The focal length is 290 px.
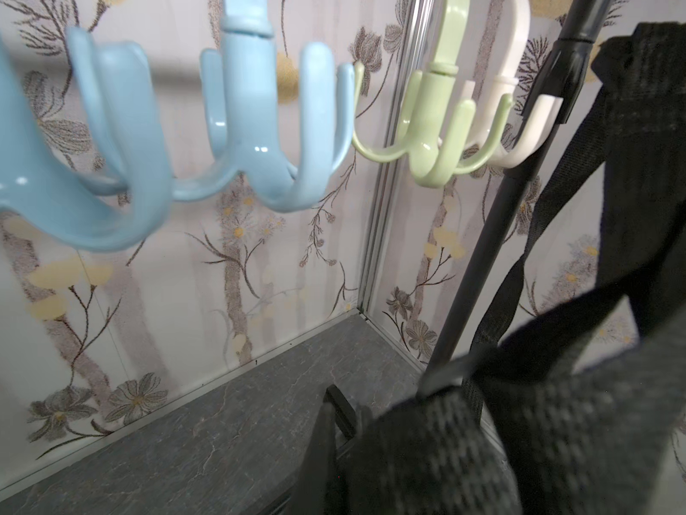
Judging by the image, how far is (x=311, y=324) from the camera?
0.811 metres

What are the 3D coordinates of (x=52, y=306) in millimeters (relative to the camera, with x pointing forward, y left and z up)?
(429, 427, -67)

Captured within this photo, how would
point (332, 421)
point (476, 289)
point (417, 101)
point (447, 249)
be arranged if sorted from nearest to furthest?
point (332, 421) → point (417, 101) → point (476, 289) → point (447, 249)

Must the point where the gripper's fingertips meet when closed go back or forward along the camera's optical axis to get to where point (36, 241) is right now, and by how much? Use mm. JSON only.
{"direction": "forward", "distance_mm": 289}

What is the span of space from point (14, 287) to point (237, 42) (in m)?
0.525

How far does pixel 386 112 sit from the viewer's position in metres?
0.651

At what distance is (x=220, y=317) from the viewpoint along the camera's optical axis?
61.1 cm

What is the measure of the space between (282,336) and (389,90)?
608mm

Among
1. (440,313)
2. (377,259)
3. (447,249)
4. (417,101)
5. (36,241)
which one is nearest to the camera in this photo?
(417,101)

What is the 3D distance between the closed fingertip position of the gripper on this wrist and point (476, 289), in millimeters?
252

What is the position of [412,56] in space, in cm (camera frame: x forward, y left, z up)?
(58.0, -14.2, 38.3)

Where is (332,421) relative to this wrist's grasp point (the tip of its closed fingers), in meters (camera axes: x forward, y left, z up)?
(-0.009, 0.004, 0.004)

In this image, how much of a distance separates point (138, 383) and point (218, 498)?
0.825ft

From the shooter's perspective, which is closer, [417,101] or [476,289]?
[417,101]

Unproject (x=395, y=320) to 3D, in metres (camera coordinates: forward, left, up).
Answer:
(0.825, -0.151, -0.169)

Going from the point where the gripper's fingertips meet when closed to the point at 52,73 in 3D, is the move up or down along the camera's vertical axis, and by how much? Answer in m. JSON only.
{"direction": "up", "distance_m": 0.243}

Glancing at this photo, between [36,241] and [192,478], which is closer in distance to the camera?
[36,241]

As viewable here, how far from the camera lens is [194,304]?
562 mm

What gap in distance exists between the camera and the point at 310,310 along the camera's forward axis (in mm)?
786

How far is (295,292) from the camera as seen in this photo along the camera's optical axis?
71.9 cm

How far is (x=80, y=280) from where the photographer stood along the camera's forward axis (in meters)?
0.438

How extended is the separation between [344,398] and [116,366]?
431mm

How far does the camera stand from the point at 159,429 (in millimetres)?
540

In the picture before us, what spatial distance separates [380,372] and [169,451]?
445 mm

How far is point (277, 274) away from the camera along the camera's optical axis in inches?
25.94

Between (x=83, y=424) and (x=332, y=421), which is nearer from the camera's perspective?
(x=332, y=421)

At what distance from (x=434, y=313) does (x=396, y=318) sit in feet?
0.421
